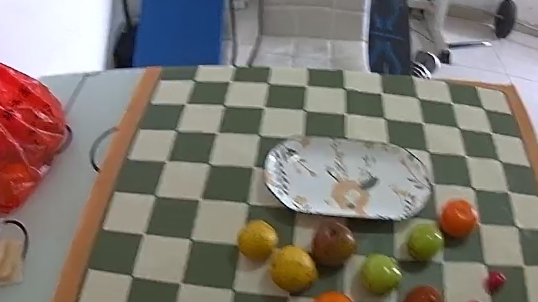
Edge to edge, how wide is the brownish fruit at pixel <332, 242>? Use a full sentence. The width of the brownish fruit at pixel <332, 242> is 6.3 centimetres.
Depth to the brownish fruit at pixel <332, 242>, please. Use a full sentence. The brownish fruit at pixel <332, 242> appears at a camera distance of 53.1 centimetres.
